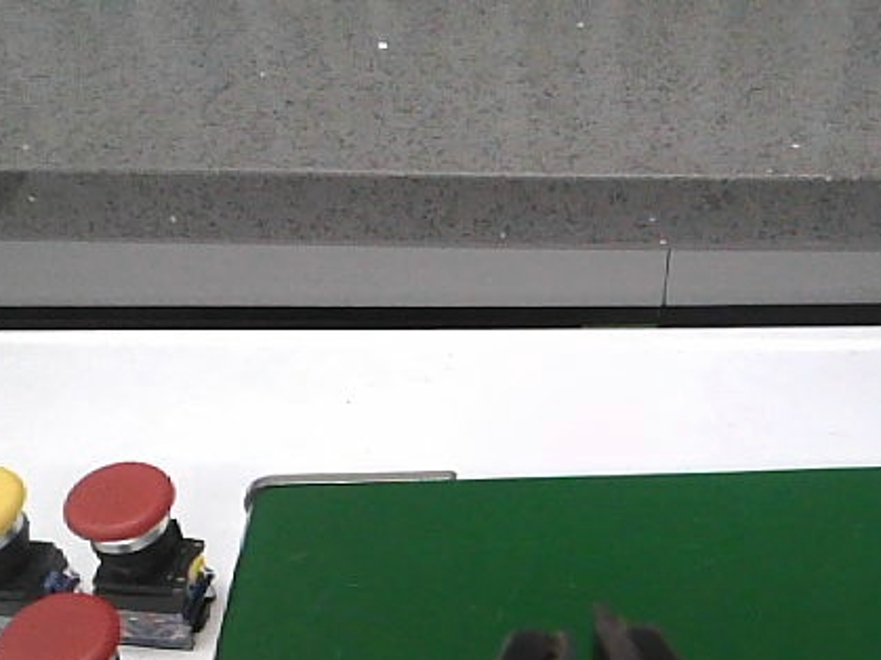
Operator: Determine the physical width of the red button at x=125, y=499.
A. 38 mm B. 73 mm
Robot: A.
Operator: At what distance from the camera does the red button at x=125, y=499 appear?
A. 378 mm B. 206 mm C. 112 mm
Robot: A.
